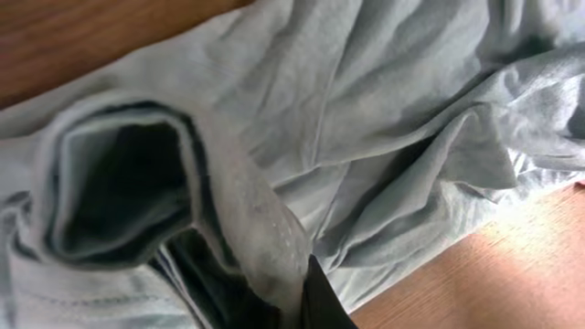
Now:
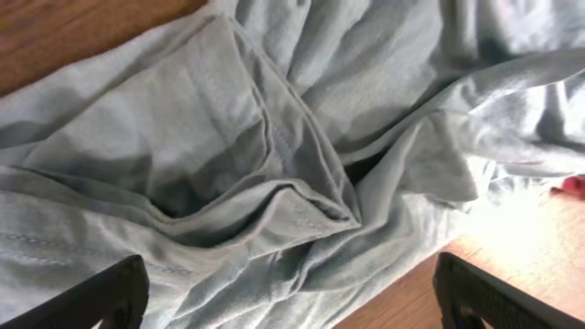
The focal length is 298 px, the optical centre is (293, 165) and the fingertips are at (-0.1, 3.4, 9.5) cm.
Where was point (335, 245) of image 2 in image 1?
[377, 227]
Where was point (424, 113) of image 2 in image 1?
[468, 104]
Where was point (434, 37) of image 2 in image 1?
[481, 31]
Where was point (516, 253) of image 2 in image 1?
[538, 245]
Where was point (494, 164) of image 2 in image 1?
[524, 156]
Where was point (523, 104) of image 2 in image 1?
[556, 100]
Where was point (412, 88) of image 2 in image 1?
[457, 78]
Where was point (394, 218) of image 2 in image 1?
[433, 202]
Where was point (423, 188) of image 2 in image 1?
[459, 176]
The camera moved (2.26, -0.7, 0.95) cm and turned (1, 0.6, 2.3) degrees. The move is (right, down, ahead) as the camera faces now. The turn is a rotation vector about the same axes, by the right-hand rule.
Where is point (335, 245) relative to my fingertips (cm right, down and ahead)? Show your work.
In image 1: (377, 227)
Lens distortion: small
Corrected for the turn = (377, 227) rotated by (-1, -0.6, -2.3) degrees = (376, 229)
Parallax in x = 376 − 335 = 41 px
Pixels from centre = 376 − 293 = 83 px
Depth = (focal length × move right − pixels from centre × move ahead) ÷ parallax = (298 × 2.26 − 83 × 0.95) ÷ 41 = (673.48 − 78.85) ÷ 41 = 594.63 ÷ 41 = 14.5 cm
Right of the camera = (x − centre x) × depth ÷ focal length = (335 − 293) × 14.5 ÷ 298 = 2.0 cm
Down from the camera = (y − centre y) × depth ÷ focal length = (245 − 165) × 14.5 ÷ 298 = 3.9 cm
Offset = (right, down, depth) − fingertips = (2.0, 3.9, 14.5) − (-0.1, 3.4, 9.5) = (2.1, 0.5, 5.0) cm
Is that point where the fingertips would close? no
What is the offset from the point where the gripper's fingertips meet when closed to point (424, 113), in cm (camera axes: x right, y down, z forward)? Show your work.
In image 1: (468, 104)
Lens distortion: small
Corrected for the turn = (468, 104) rotated by (-1, -0.6, -2.3) degrees = (461, 103)
Parallax in x = 461 − 424 = 37 px
Pixels from centre = 461 − 293 = 168 px
Depth = (focal length × move right − pixels from centre × move ahead) ÷ parallax = (298 × 2.26 − 168 × 0.95) ÷ 37 = (673.48 − 159.6) ÷ 37 = 513.88 ÷ 37 = 13.9 cm
Right of the camera = (x − centre x) × depth ÷ focal length = (424 − 293) × 13.9 ÷ 298 = 6.1 cm
Down from the camera = (y − centre y) × depth ÷ focal length = (113 − 165) × 13.9 ÷ 298 = -2.4 cm
Offset = (right, down, depth) − fingertips = (6.1, -2.4, 13.9) − (-0.1, 3.4, 9.5) = (6.2, -5.8, 4.4) cm
Is that point where the fingertips would close? no
